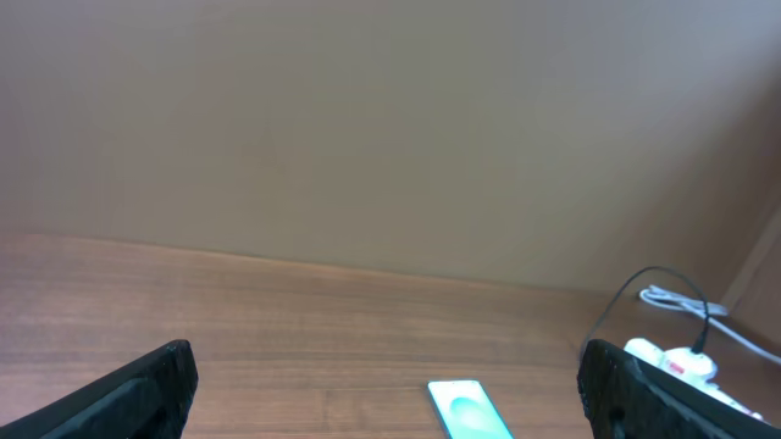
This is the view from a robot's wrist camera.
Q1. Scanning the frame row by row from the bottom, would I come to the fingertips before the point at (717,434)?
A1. no

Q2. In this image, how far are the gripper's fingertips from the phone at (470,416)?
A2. 37.8cm

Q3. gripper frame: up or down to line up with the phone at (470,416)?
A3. down

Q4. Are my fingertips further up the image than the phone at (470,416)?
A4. yes

